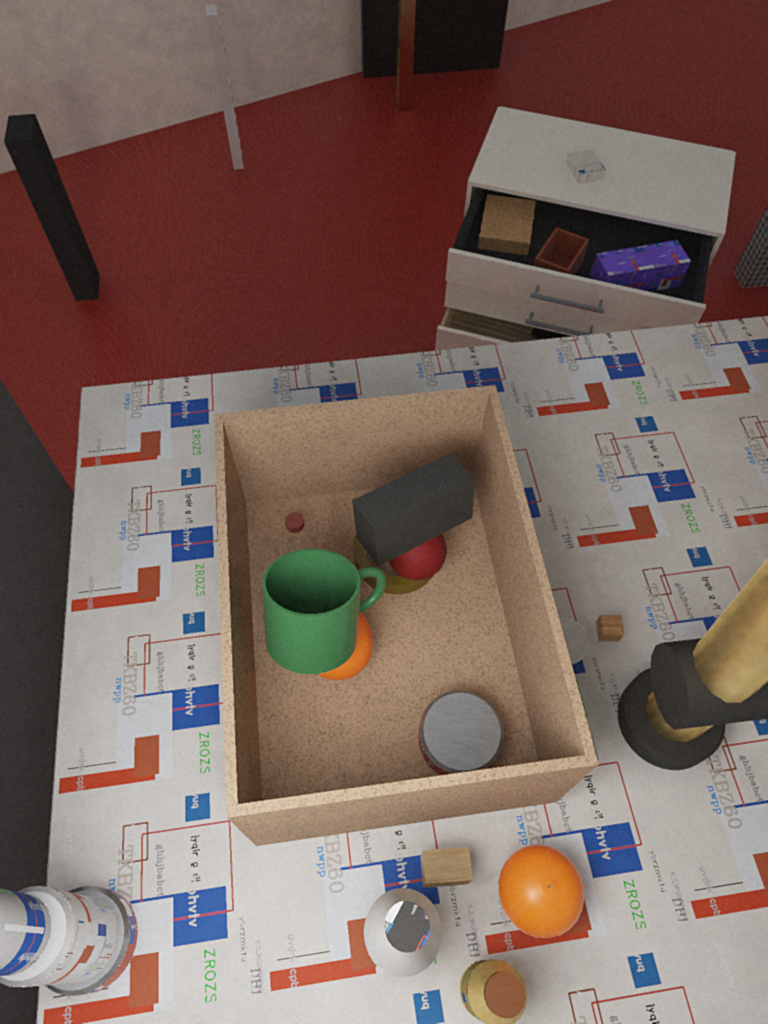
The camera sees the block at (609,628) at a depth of 83.7 centimeters.
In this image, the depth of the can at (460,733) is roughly 76.3 centimeters.
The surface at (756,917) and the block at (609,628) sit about 29.8 centimeters from each other.
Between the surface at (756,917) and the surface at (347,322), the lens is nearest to the surface at (756,917).
